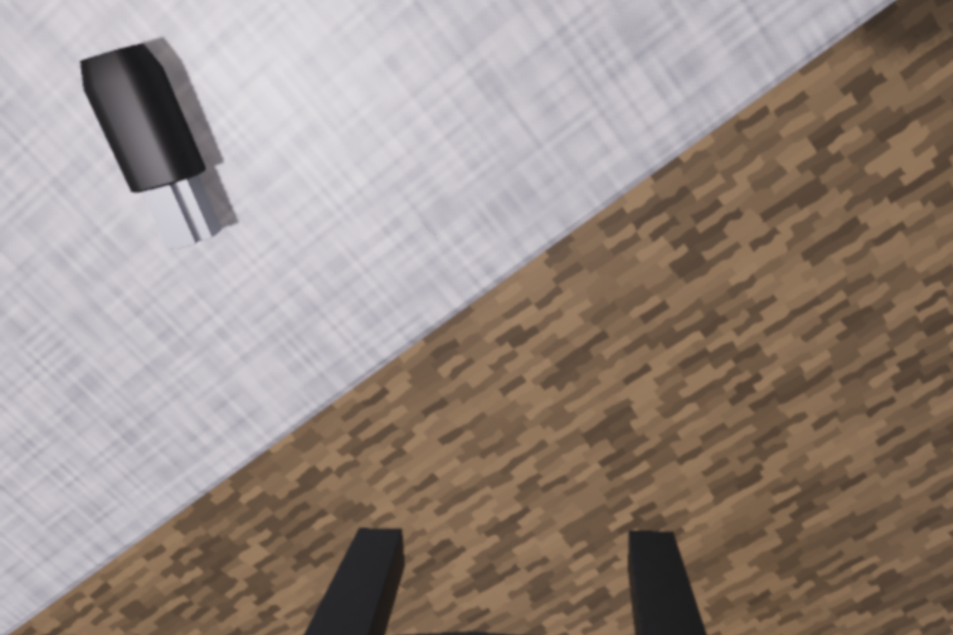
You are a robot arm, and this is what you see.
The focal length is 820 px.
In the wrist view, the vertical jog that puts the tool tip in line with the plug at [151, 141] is 7 cm up.
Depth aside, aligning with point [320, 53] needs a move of 5 cm to the left and 9 cm up.
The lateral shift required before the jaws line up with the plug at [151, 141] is 8 cm to the left.
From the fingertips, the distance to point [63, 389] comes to 14 cm.
